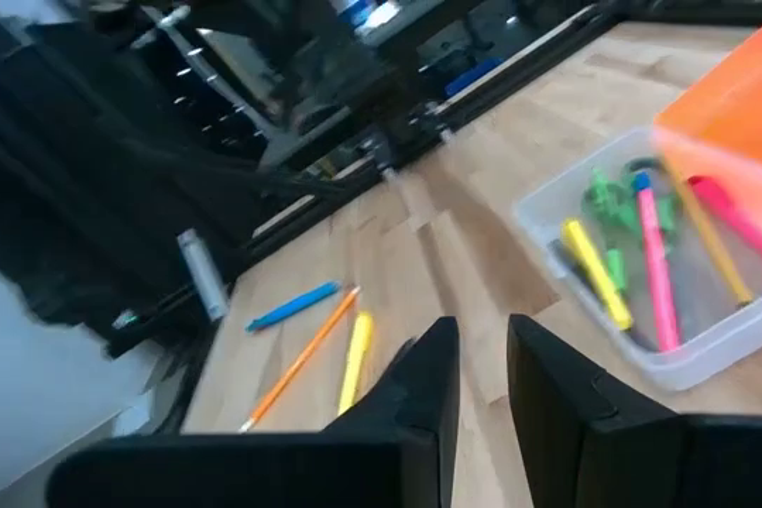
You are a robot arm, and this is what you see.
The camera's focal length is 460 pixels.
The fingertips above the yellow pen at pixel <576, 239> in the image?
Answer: no
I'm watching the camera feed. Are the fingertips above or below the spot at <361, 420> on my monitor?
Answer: above
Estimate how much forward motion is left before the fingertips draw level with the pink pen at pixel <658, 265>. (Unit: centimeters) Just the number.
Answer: 16.7
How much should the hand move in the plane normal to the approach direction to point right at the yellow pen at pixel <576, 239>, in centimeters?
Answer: right 9.4; down 5.3
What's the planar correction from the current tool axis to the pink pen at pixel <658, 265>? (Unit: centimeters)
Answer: right 12.8; down 5.0
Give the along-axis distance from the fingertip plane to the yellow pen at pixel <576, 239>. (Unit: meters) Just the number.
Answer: 0.228
